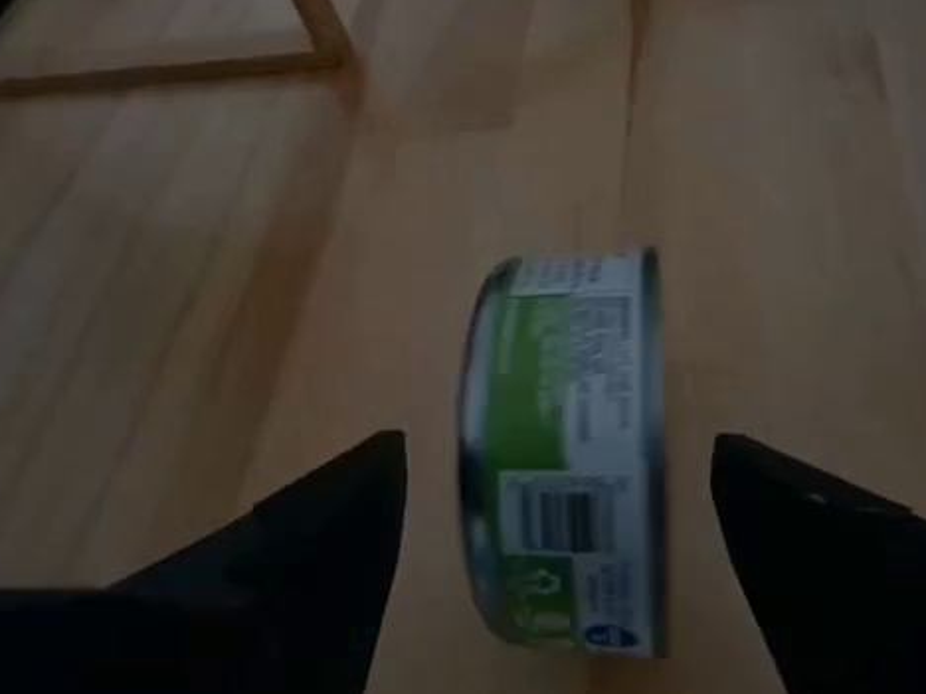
**From where the fingers are now, what move reaches the green-labelled tin at pixel (566, 449)? Give all three directions.**
1 mm left, 7 mm up and 8 mm back in the hand's frame.

